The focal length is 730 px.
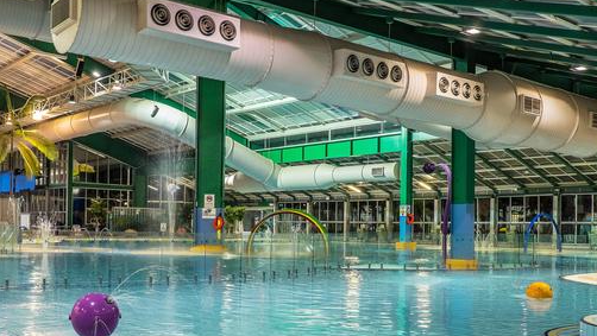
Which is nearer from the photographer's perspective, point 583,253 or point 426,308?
point 426,308

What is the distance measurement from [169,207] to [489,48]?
3748 cm

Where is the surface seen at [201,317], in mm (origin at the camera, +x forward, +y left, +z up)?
(10344, 1386, -2142)

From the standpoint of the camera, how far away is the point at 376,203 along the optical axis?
50.5 m

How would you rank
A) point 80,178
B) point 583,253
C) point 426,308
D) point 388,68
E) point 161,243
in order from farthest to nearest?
point 80,178 > point 583,253 > point 161,243 > point 388,68 > point 426,308

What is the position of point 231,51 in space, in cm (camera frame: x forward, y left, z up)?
(1301, 120, 208)

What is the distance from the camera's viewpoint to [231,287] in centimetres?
1481

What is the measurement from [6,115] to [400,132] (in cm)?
2746

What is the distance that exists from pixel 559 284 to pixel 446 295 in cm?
427

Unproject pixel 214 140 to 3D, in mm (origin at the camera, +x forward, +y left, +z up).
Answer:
(22804, 2630, 857)

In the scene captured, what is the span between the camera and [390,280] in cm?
1723

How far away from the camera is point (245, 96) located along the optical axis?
3828 cm

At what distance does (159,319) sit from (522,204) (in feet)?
121

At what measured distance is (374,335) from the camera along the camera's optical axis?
8.96m

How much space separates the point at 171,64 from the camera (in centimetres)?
1283

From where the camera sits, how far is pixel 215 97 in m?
23.0

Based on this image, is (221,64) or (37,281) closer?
(221,64)

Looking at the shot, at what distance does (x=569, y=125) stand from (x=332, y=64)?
789 cm

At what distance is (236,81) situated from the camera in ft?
45.4

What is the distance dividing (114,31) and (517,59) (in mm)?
13496

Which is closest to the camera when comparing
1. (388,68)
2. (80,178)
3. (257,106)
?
(388,68)

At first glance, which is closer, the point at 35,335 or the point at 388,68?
the point at 35,335

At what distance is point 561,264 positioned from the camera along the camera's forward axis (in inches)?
970
